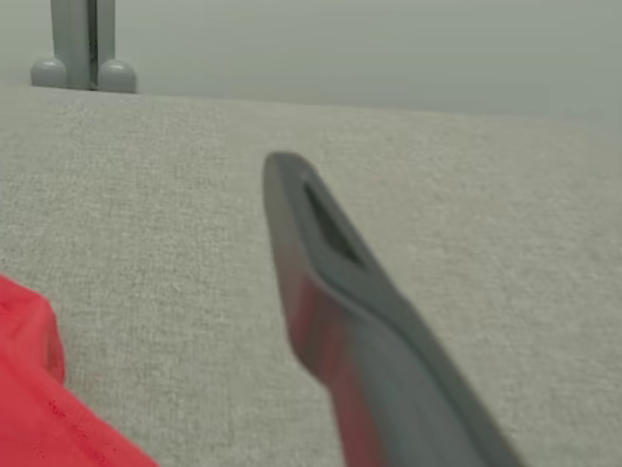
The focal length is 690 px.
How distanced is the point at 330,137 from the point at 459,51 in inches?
13.73

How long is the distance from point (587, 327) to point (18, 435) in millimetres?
207

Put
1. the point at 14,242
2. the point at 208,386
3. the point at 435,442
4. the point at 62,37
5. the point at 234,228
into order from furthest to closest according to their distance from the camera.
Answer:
1. the point at 62,37
2. the point at 234,228
3. the point at 14,242
4. the point at 208,386
5. the point at 435,442

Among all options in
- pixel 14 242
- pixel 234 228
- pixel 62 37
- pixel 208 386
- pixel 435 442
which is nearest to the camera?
pixel 435 442

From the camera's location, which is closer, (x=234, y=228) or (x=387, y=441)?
(x=387, y=441)

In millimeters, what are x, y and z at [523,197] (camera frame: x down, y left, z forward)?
(-18, -93, 344)

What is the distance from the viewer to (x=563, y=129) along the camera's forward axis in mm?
420

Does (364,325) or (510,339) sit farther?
(510,339)

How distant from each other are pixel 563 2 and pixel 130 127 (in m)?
0.46

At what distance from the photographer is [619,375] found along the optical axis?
0.27 metres

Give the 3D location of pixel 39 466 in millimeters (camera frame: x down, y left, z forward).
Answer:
(53, 60, 153)

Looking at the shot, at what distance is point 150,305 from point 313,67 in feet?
1.53

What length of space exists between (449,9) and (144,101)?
1.195 feet

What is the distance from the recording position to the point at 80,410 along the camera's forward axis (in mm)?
166

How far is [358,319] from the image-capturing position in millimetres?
83

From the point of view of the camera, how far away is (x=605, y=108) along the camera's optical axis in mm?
716

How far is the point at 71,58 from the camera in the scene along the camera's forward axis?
2.109 feet

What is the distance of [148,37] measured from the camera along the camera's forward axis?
2.089ft

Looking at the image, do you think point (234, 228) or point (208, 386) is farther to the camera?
point (234, 228)

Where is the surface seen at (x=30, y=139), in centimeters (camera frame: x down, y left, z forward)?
(-4.6, 14.0, 32.5)

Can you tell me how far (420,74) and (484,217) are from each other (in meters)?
0.39

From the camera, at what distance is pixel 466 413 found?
75mm

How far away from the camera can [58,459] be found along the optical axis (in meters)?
0.16
